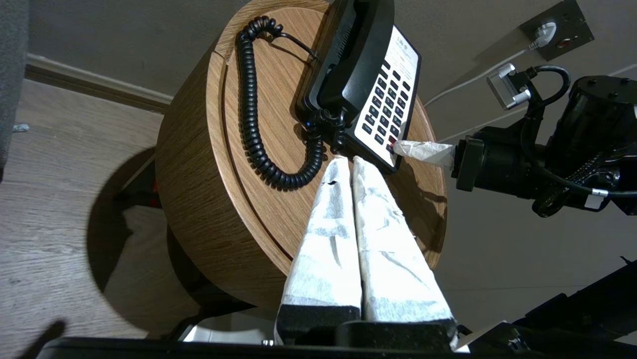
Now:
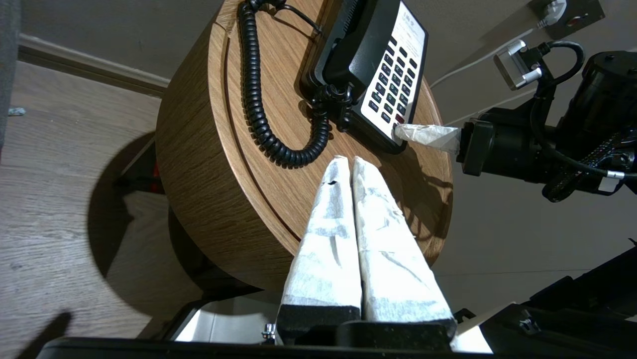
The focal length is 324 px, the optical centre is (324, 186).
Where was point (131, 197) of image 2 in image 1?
[131, 211]
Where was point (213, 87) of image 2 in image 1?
[210, 113]
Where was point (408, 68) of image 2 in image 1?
[401, 90]
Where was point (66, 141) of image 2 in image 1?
[68, 156]
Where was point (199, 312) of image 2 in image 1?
[195, 328]
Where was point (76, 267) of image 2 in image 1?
[74, 281]
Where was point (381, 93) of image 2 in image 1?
[374, 116]
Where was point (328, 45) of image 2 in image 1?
[322, 70]
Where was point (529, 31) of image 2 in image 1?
[521, 52]
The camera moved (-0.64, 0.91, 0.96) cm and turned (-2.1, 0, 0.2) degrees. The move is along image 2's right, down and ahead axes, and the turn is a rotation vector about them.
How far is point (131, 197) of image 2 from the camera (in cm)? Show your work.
In image 1: (131, 211)
Lens distortion: small
Without the rotation = (131, 211) rotated by (2.1, 0, -0.2) degrees = (131, 200)
Shift in y = 200 − 197 = 3 px, too small to triangulate
Depth by eye ≈ 83.0 cm
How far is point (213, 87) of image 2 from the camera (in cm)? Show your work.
In image 1: (210, 113)
Lens distortion: small
Without the rotation = (210, 113) rotated by (2.1, 0, -0.2) degrees = (209, 101)
Shift in y = 101 − 87 = 14 px
Pixels from centre = 101 − 186 = -85 px
Depth = (focal length × move down − pixels from centre × move ahead) ÷ shift = (324 × 0.91 − (-85) × 0.96) ÷ 14 = (294.84 − (-81.6)) ÷ 14 = 376.44 ÷ 14 = 26.9 cm
